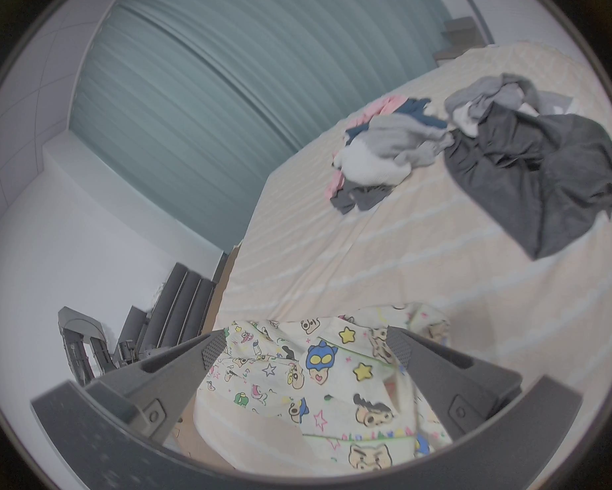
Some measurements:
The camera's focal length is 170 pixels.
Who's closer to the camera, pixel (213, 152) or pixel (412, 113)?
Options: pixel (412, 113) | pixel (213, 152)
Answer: pixel (412, 113)
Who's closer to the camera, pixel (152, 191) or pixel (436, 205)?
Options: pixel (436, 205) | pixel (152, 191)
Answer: pixel (436, 205)
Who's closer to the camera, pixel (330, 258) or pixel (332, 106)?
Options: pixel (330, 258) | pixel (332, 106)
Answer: pixel (330, 258)
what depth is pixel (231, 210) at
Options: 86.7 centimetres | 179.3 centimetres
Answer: 179.3 centimetres
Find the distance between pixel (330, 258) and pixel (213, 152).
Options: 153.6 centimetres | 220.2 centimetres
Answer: 153.6 centimetres
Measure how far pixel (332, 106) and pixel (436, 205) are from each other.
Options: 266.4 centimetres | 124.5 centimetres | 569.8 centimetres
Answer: 124.5 centimetres
